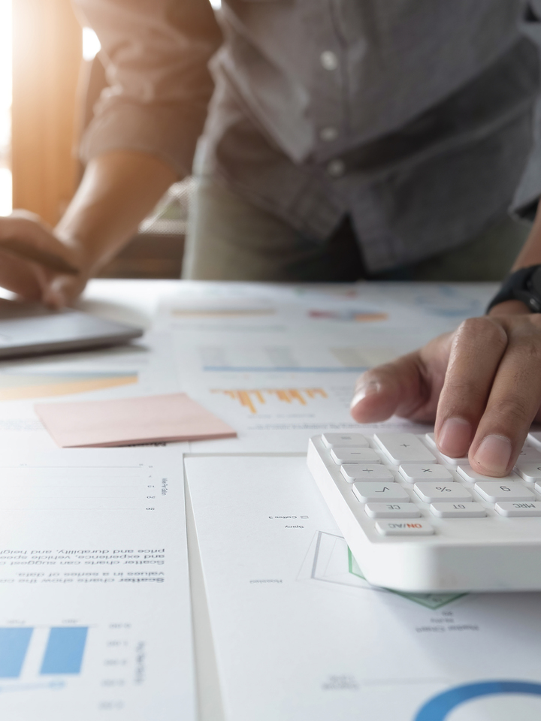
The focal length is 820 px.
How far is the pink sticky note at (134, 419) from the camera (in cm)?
46.4
